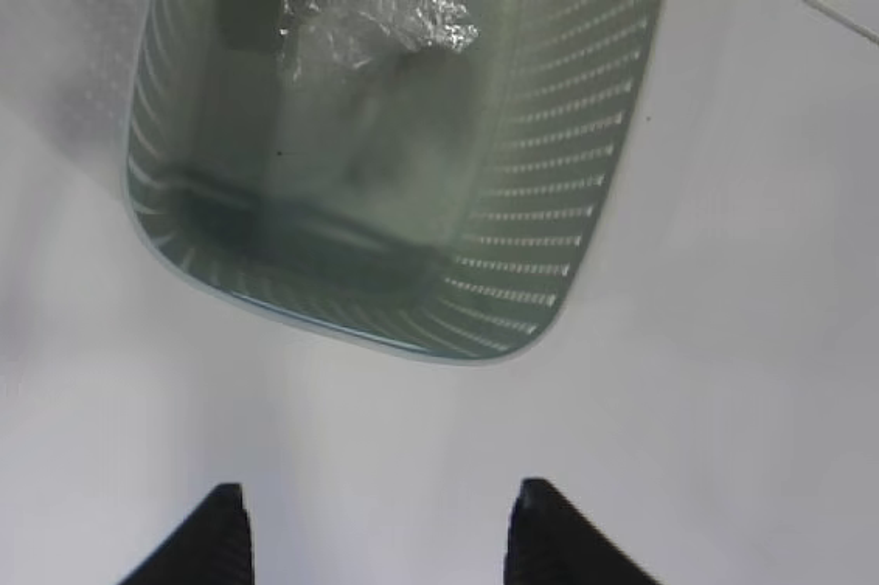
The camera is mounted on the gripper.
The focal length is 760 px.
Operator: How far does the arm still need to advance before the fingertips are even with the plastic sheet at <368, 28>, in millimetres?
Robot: 214mm
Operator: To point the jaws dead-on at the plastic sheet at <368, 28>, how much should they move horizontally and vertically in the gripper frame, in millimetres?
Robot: right 1mm, then up 61mm
